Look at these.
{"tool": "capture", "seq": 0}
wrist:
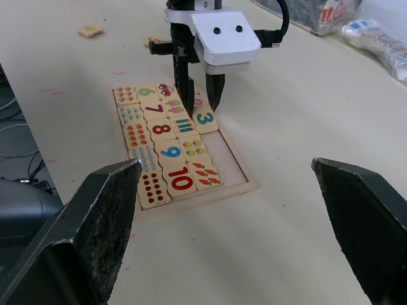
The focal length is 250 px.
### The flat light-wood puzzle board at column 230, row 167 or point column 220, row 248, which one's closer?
Point column 220, row 248

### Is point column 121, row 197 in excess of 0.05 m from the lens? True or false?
True

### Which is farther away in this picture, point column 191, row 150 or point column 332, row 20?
Point column 332, row 20

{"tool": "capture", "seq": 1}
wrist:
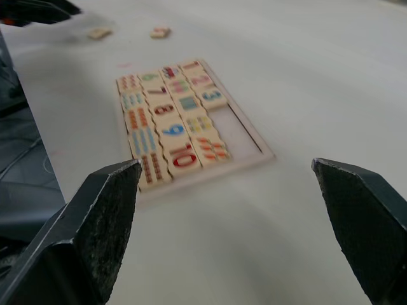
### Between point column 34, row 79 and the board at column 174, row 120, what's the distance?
0.238 m

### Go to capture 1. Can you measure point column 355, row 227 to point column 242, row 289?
0.101 m

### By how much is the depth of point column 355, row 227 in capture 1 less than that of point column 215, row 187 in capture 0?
0.178 m

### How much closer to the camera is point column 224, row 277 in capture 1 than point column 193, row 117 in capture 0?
0.157 m

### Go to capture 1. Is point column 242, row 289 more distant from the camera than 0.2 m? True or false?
False

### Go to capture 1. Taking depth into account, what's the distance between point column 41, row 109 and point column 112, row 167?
0.269 m

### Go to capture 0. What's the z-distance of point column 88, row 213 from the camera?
0.061 m

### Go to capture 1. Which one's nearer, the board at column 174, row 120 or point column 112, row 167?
Point column 112, row 167

